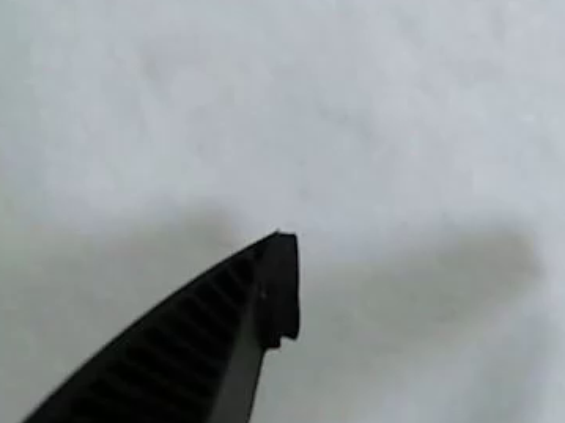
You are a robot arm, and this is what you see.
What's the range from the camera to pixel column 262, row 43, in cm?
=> 14.6 cm
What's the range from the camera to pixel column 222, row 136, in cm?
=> 14.7 cm
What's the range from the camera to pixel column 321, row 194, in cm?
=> 14.6 cm
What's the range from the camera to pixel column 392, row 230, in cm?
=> 14.4 cm
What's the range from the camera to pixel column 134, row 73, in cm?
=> 14.9 cm
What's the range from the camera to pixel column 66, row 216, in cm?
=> 15.0 cm
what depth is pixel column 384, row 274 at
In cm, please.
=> 14.5 cm
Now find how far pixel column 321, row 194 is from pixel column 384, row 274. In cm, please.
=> 2.1 cm
